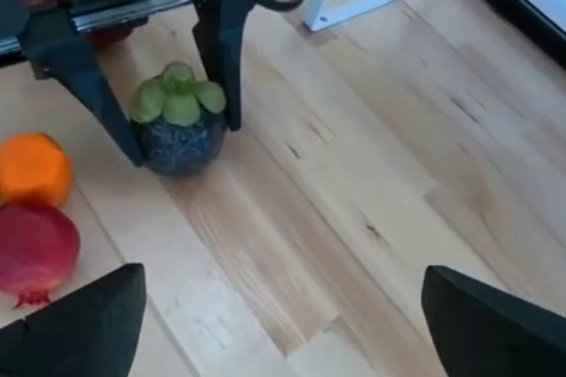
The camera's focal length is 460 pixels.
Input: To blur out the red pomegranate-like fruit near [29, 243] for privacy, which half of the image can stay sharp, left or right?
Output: Right.
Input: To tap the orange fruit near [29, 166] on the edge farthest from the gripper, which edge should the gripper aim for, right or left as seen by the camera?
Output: Left.
